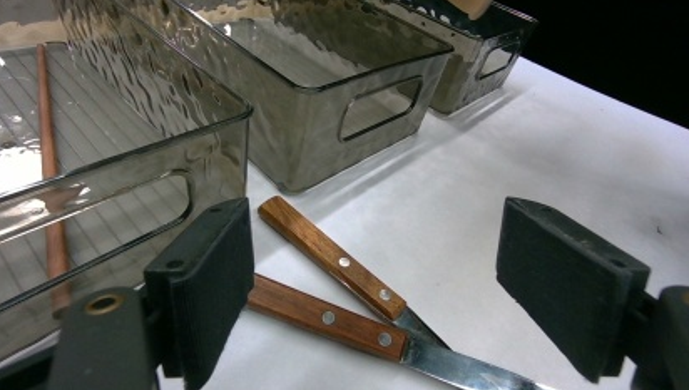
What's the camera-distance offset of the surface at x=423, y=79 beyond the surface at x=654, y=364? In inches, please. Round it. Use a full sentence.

From the camera, the surface at x=423, y=79 is more distant than the surface at x=654, y=364 by 8 in.

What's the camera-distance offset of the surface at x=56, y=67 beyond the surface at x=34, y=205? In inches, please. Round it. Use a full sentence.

From the camera, the surface at x=56, y=67 is more distant than the surface at x=34, y=205 by 7 in.

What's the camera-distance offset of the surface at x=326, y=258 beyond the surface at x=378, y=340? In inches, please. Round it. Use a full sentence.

From the camera, the surface at x=326, y=258 is more distant than the surface at x=378, y=340 by 1 in.

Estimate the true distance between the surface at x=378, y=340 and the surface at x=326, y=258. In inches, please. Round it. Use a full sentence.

From the surface at x=378, y=340 to the surface at x=326, y=258 it is 2 in.

